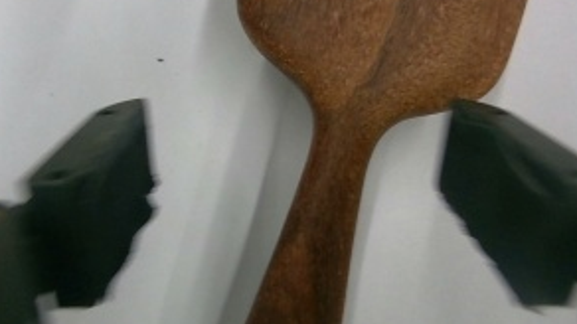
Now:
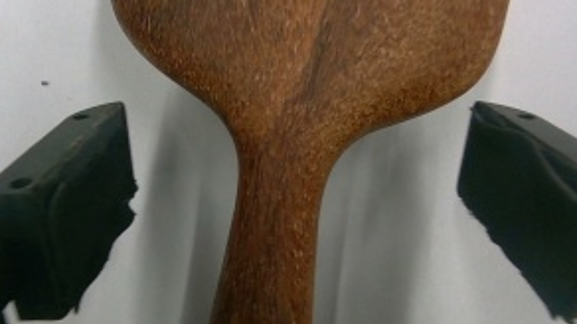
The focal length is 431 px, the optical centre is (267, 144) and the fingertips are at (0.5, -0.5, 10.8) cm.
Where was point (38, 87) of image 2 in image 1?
[154, 63]
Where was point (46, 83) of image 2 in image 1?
[161, 60]
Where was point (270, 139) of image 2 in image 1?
[342, 111]
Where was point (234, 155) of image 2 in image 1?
[310, 123]
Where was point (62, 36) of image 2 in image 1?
[177, 27]
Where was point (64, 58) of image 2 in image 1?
[176, 43]
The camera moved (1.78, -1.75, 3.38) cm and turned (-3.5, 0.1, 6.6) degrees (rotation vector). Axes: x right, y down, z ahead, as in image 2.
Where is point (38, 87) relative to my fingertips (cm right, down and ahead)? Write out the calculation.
In image 1: (154, 63)
Lens distortion: small
Corrected for the turn = (154, 63) rotated by (3.5, -0.1, -6.6) degrees = (142, 49)
Parallax in x = 142 - 38 = 104 px
Pixels from centre = 142 - 267 = -125 px
Depth = (focal length * move right - pixels from centre * move ahead) / parallax = (431 * 1.78 - (-125) * 3.38) / 104 = (767.18 - (-422.5)) / 104 = 1189.68 / 104 = 11.4 cm
Right of the camera = (x - centre x) * depth / focal length = (38 - 267) * 11.4 / 431 = -6.1 cm
Down from the camera = (y - centre y) * depth / focal length = (87 - 144) * 11.4 / 431 = -1.5 cm
Offset = (right, down, depth) - fingertips = (-6.1, -1.5, 11.4) - (0.5, -0.5, 10.8) = (-6.6, -1.0, 0.6) cm
Is that point where the fingertips would close? no
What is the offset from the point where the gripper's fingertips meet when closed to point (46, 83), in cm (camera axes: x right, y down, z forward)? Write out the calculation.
In image 1: (161, 60)
Lens distortion: small
Corrected for the turn = (161, 60) rotated by (3.5, -0.1, -6.6) degrees = (148, 45)
Parallax in x = 148 - 46 = 102 px
Pixels from centre = 148 - 267 = -119 px
Depth = (focal length * move right - pixels from centre * move ahead) / parallax = (431 * 1.78 - (-119) * 3.38) / 102 = (767.18 - (-402.22)) / 102 = 1169.4 / 102 = 11.5 cm
Right of the camera = (x - centre x) * depth / focal length = (46 - 267) * 11.5 / 431 = -5.9 cm
Down from the camera = (y - centre y) * depth / focal length = (83 - 144) * 11.5 / 431 = -1.6 cm
Offset = (right, down, depth) - fingertips = (-5.9, -1.6, 11.5) - (0.5, -0.5, 10.8) = (-6.4, -1.1, 0.7) cm
Is that point where the fingertips would close? no
